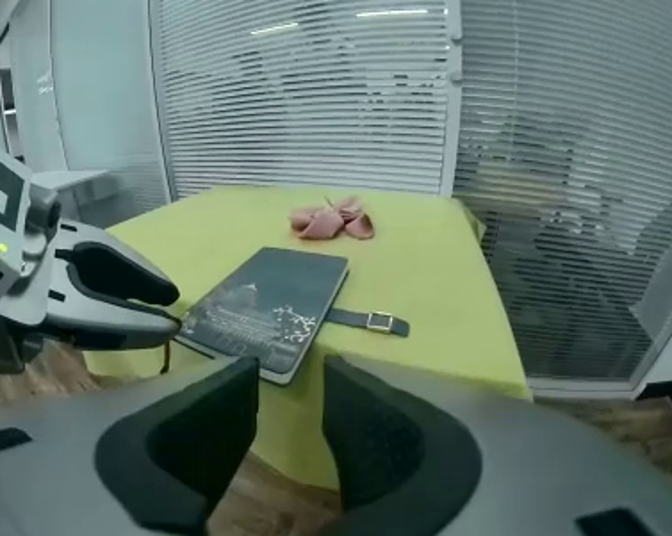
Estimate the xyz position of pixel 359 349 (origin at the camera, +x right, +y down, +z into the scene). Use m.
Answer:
(0.023, 0.079, 0.262)

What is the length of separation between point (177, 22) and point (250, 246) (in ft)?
3.070

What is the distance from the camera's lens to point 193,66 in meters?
0.689

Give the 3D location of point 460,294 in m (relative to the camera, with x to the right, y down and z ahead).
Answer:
(0.158, 0.036, 0.336)

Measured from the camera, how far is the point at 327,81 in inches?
25.01

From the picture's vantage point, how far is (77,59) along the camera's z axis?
74.7 cm

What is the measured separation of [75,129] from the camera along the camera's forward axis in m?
0.969

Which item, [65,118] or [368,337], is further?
[65,118]

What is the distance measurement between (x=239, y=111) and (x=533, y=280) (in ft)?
3.577

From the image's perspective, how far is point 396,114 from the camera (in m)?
0.643

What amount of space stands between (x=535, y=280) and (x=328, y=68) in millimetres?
894

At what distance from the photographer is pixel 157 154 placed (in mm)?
897

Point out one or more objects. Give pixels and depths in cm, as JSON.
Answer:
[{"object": "dark teal notebook", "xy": [273, 294], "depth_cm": 30.9}, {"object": "buckle", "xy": [373, 321], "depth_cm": 29.1}, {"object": "crumpled pink cloth", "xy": [334, 218], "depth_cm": 48.7}]

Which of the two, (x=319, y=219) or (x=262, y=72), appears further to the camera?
(x=262, y=72)

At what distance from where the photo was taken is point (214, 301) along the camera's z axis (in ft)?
0.955

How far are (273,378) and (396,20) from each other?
2.639 ft

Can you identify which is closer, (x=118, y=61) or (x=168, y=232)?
(x=168, y=232)

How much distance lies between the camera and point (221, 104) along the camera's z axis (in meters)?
0.738
